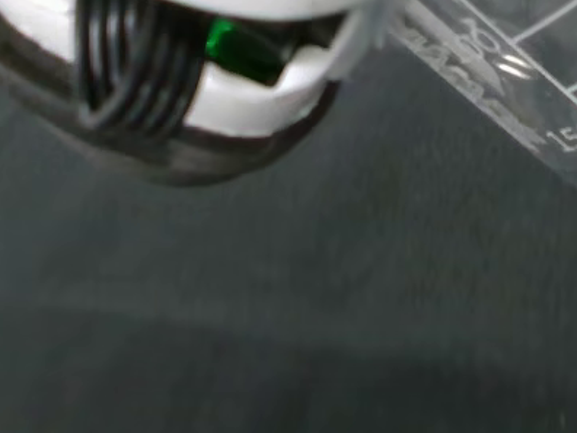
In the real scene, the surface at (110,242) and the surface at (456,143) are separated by 12.5 cm, point to point.
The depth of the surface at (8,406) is 27.6 cm.
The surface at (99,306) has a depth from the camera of 28.0 cm.
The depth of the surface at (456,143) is 23.5 cm.
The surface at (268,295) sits 24.1 cm from the camera.
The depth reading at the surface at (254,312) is 24.0 cm.
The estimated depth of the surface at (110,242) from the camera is 29.8 cm.
